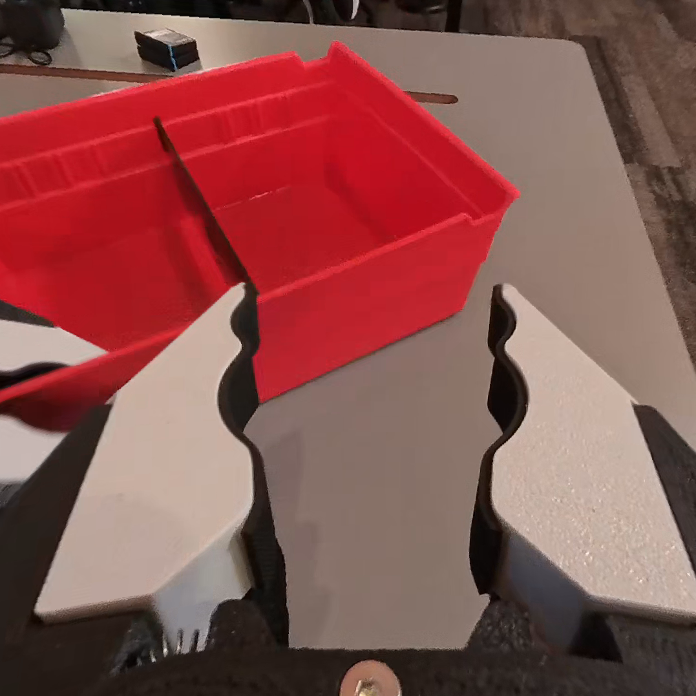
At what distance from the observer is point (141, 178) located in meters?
0.379

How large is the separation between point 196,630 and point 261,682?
21 mm

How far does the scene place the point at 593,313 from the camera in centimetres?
35.4

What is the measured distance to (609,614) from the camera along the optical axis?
0.198 feet

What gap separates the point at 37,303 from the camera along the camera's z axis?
14.55 inches

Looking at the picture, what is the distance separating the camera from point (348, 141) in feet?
1.321

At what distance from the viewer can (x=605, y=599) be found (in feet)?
0.200

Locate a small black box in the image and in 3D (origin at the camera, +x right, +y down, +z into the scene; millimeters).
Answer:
(167, 47), at (-193, -325, 560)

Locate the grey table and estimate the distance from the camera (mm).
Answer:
[527,128], 499 mm

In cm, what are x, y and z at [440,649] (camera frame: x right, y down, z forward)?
(4.4, 14.0, 24.5)

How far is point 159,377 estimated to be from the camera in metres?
0.101

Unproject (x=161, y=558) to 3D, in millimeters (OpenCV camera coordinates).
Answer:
(-24, 27, 69)

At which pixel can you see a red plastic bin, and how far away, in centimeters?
(358,316), 28.8 centimeters

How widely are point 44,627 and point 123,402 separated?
0.130 ft

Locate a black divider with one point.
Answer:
(198, 203)

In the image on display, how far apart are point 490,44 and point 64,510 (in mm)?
694

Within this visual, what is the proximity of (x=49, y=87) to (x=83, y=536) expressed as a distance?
0.632m

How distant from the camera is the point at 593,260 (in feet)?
1.264
